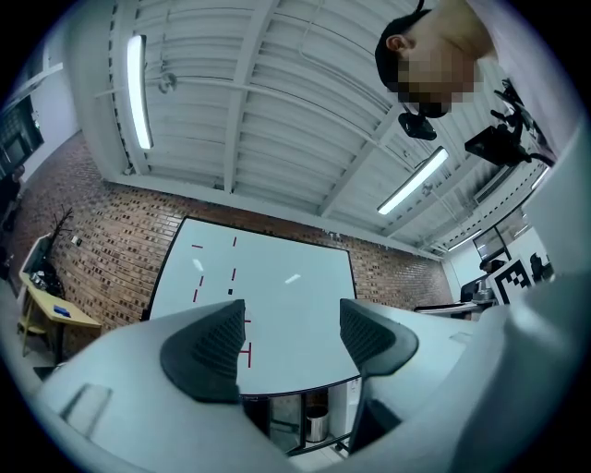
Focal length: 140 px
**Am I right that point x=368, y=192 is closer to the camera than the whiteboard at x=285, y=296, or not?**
No.

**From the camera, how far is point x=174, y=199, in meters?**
1.475

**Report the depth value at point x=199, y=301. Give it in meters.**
0.553

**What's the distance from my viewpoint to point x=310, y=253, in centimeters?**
94.0

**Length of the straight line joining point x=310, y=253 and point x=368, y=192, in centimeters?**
177.1

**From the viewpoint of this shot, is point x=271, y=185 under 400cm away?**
Yes.

